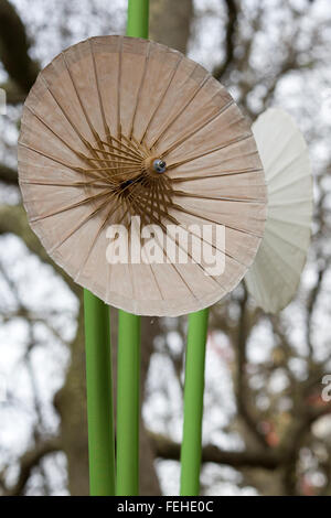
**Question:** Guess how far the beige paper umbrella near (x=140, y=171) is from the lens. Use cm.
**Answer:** 289.0

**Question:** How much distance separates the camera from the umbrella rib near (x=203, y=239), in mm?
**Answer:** 2969

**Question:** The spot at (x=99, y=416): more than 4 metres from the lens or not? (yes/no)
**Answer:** no

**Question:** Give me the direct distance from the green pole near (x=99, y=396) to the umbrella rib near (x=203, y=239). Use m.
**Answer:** 0.523

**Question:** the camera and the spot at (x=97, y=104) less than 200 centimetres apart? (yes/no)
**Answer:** no

